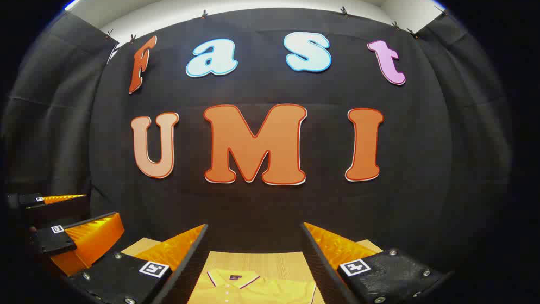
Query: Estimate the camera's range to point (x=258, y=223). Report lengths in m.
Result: roughly 0.594 meters
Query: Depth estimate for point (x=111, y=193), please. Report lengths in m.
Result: roughly 0.494 meters
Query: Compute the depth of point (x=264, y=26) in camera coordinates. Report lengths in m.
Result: roughly 0.538 meters
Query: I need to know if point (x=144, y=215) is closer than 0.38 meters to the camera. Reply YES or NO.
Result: NO
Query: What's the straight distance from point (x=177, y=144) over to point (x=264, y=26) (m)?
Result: roughly 0.641 meters
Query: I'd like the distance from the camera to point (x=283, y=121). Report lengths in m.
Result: roughly 0.562 meters
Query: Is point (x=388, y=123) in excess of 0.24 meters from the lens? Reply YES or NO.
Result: YES
